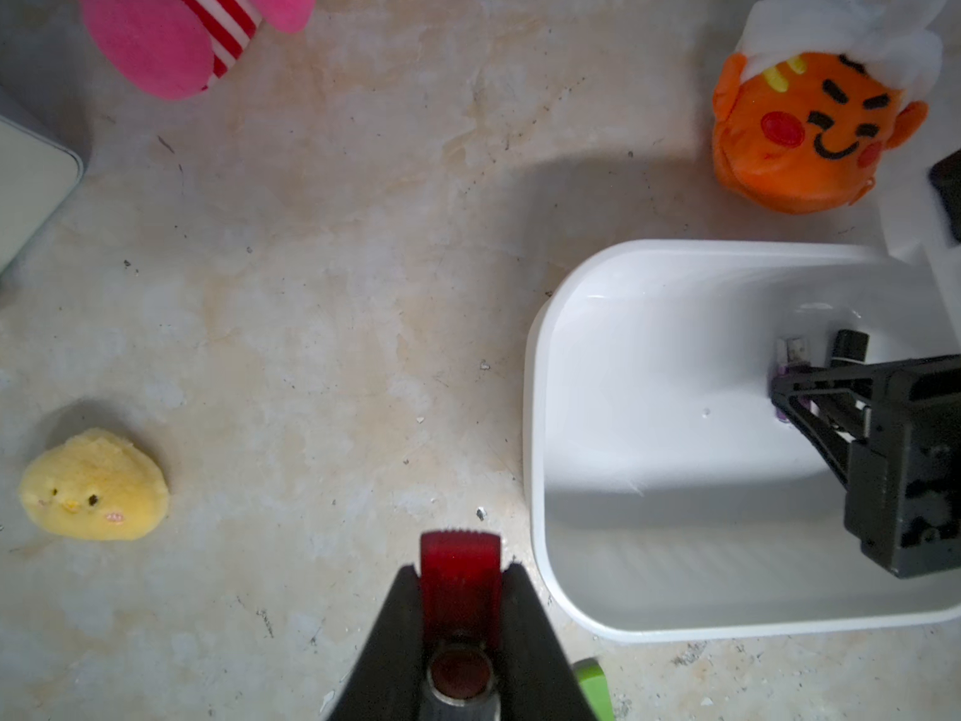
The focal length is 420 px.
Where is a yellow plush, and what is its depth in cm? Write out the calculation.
Position in the image: (93, 488)
Edges: (66, 441), (119, 539)
Apparent size = √((119 − 66)² + (539 − 441)²) = 111 px
Physical size ≈ 5.0 cm
Depth = focal length × physical size / apparent size = 420 × 5.0 / 111 = 18.9 cm
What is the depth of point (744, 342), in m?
0.25
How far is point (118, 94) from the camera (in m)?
0.22
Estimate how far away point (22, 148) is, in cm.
18.4
